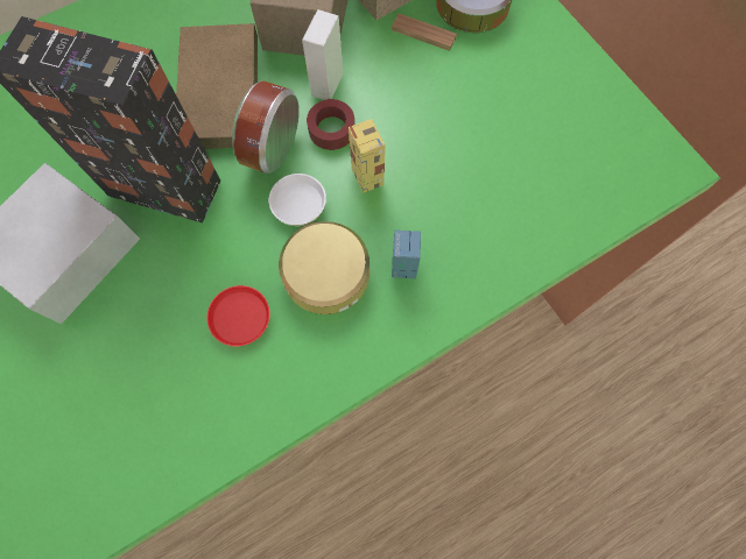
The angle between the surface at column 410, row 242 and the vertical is 90 deg.
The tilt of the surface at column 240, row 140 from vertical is 36 deg.
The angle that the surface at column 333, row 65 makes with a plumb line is 0 deg.
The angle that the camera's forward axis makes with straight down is 19 deg.
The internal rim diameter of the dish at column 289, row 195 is 5.4 cm.
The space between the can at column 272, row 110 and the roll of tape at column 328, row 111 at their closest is 0.9 cm.
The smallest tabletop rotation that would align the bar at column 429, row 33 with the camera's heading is 65 deg.
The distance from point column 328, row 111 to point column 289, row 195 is 10.3 cm.
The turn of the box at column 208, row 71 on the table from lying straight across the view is 87 deg.
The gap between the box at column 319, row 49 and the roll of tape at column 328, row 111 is 1.0 cm.
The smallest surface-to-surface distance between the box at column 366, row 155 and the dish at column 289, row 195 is 3.7 cm.
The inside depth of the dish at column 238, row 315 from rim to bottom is 0.7 cm.
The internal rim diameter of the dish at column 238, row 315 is 5.7 cm.
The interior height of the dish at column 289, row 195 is 1.0 cm.
